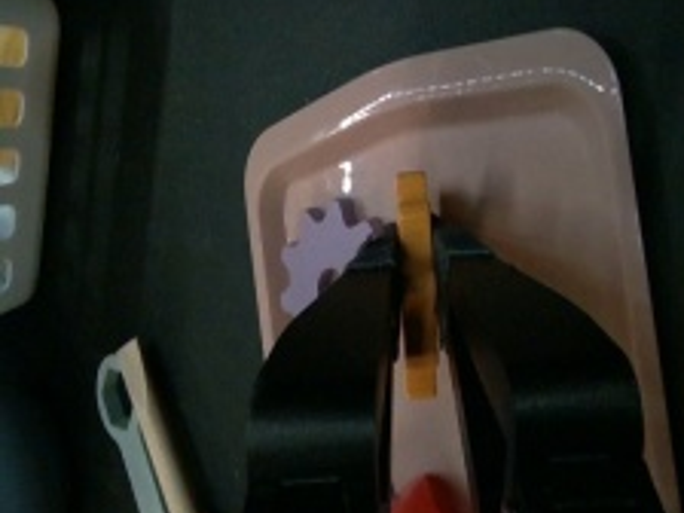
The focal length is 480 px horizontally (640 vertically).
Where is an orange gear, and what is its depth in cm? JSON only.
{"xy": [407, 285], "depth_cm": 12.7}
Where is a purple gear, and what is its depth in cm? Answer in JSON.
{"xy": [319, 254], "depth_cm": 19.7}
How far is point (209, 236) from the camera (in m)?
0.239
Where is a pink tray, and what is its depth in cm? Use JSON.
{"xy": [490, 132], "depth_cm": 16.2}
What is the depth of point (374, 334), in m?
0.086
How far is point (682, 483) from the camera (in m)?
0.138
